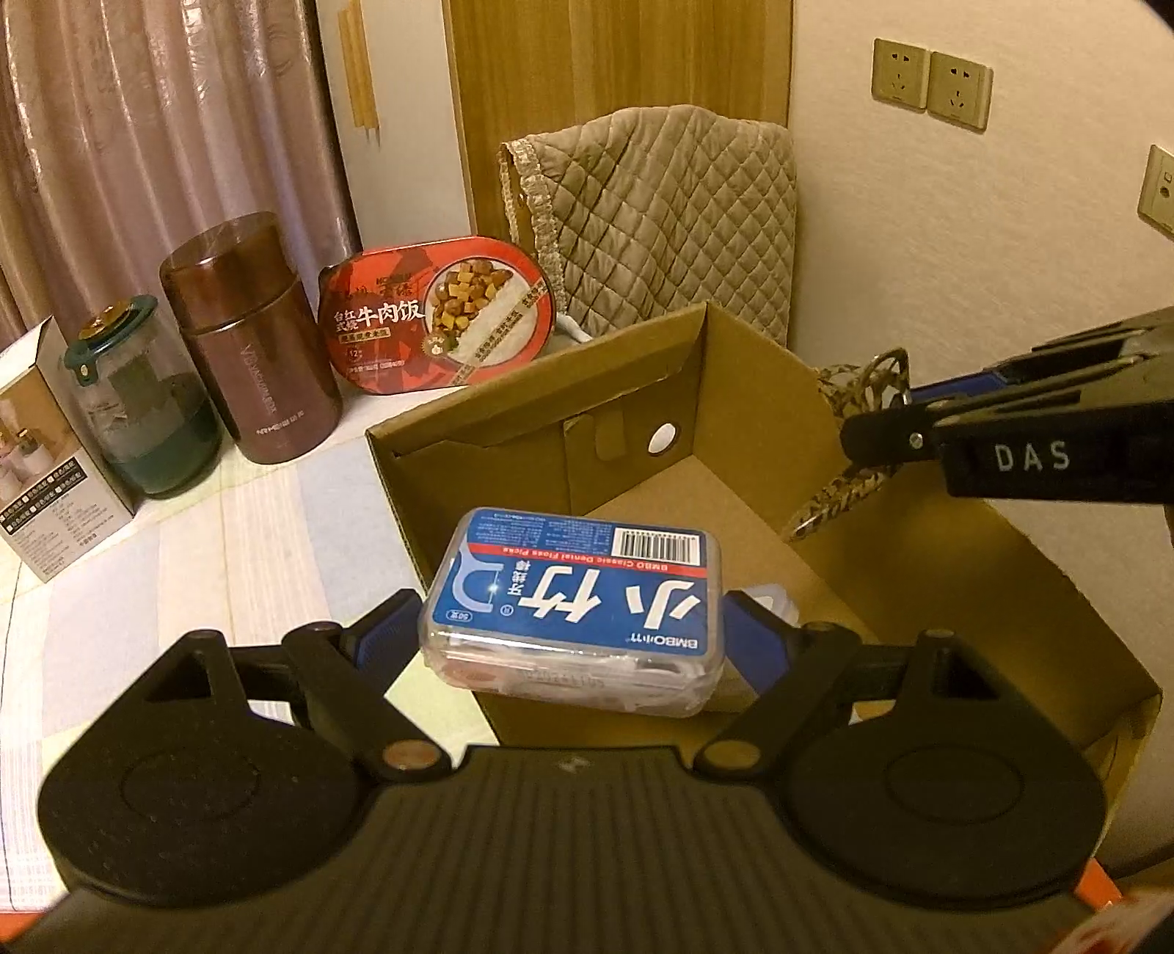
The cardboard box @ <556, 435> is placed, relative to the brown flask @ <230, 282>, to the right in this shot.
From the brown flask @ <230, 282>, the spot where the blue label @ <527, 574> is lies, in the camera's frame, 23.8 cm right, 16.4 cm down and 18.0 cm back.
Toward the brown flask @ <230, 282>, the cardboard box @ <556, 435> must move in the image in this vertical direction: up.
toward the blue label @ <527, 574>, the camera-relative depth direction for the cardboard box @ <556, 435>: closer
